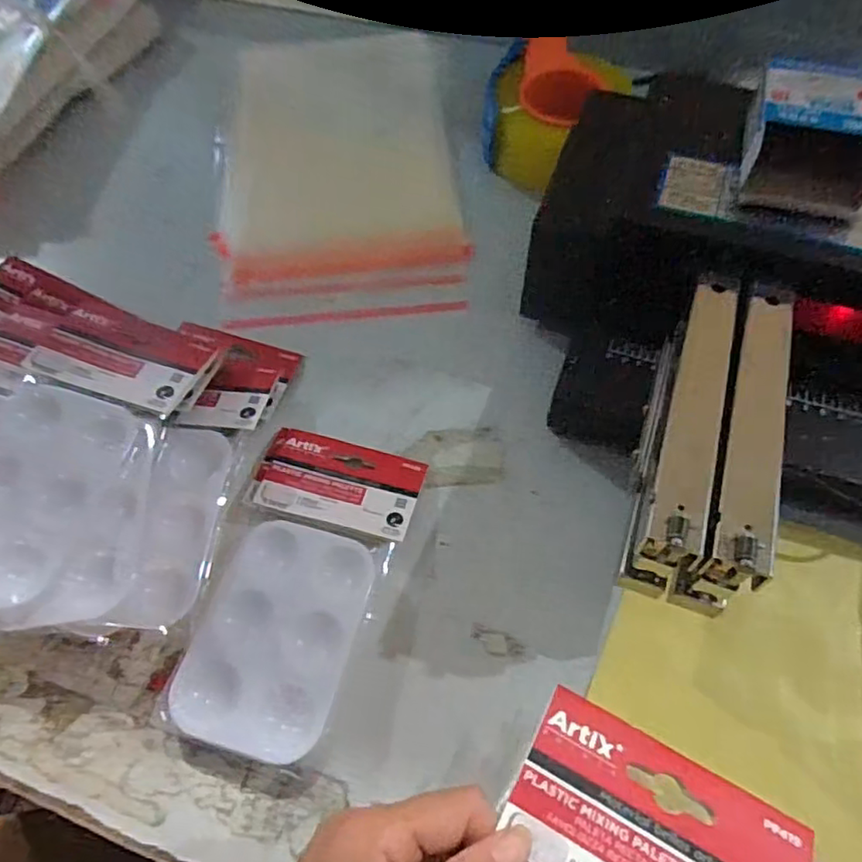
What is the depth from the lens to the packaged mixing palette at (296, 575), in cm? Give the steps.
Edge pixels: (357, 443), (233, 753)
Real size parallel to the image plane ≈ 19.9 cm
Size in the image = sqrt((357 - 233)^2 + (753 - 443)^2) = 334 px
Focal length ≈ 610 px
Depth = focal length * real size / size in the image = 610 * 19.9 / 334 = 36.3 cm
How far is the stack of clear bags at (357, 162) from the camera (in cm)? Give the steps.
Edge pixels: (340, 39), (340, 321)
Real size parallel to the image plane ≈ 26.8 cm
Size in the image = 321 - 39 = 282 px
Depth = focal length * real size / size in the image = 610 * 26.8 / 282 = 58.0 cm
